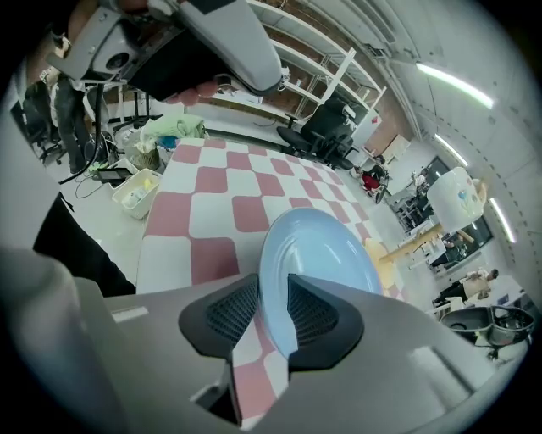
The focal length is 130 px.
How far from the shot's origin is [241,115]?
189.3cm

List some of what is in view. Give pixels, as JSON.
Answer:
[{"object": "blue plate", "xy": [318, 253]}]

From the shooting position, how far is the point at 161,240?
14.3cm

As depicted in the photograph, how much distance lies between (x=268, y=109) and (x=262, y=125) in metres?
0.65

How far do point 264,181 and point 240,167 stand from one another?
0.07 m

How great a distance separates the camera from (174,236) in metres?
0.15

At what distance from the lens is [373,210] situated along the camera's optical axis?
7.341ft

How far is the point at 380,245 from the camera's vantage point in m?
0.33

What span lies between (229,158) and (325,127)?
5.596 ft

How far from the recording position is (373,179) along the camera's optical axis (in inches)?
95.91

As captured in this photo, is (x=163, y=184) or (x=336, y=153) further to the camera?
(x=336, y=153)

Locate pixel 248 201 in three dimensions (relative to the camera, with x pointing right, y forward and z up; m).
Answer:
(-0.046, 0.252, 0.021)

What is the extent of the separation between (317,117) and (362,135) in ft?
4.46

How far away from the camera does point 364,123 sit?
5.931 ft

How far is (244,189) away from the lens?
0.27m

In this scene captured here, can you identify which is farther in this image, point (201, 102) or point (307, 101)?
point (307, 101)

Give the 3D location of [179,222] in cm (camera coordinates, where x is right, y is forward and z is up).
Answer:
(-14.0, 16.9, -1.7)

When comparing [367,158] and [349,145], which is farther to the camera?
[367,158]
